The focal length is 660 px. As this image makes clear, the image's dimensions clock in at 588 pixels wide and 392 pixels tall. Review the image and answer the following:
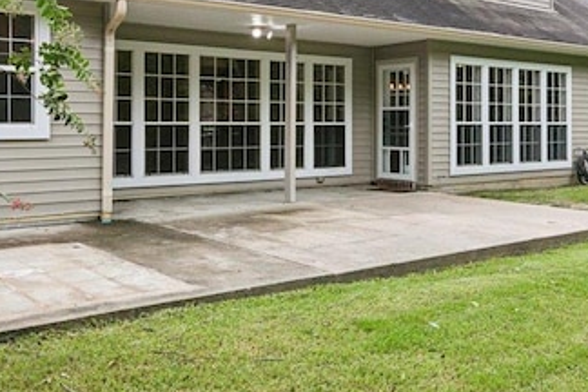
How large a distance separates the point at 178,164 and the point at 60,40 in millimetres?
6466

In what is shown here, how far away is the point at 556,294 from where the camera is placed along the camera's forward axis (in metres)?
4.78

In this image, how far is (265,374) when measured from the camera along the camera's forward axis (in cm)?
329

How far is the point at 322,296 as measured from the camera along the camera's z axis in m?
4.60

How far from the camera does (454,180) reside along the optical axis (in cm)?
1075

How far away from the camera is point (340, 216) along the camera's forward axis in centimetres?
768

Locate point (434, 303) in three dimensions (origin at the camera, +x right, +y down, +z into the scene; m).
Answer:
(0.90, 0.69, 4.46)

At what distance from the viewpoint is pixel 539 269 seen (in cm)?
555

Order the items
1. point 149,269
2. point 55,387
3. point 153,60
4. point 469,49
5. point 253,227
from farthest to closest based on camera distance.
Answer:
point 469,49 > point 153,60 > point 253,227 > point 149,269 > point 55,387

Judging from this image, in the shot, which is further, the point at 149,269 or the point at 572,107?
the point at 572,107

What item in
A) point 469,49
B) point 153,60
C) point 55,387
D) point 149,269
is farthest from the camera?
point 469,49

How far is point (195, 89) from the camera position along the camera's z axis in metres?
9.29

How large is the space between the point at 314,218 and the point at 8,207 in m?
3.28

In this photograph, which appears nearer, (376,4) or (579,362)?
(579,362)

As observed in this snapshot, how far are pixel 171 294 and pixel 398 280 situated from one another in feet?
5.82

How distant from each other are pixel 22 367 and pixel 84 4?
4710 millimetres

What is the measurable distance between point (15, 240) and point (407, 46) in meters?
6.82

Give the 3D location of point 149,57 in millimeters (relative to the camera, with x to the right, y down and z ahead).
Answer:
(-1973, -1896, 8814)

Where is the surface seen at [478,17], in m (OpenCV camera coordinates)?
(3.08, -3.01, 11.08)

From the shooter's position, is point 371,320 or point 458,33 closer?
point 371,320

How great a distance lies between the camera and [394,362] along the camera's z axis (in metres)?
3.49

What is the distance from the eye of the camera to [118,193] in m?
8.73

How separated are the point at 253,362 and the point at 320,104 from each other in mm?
7535
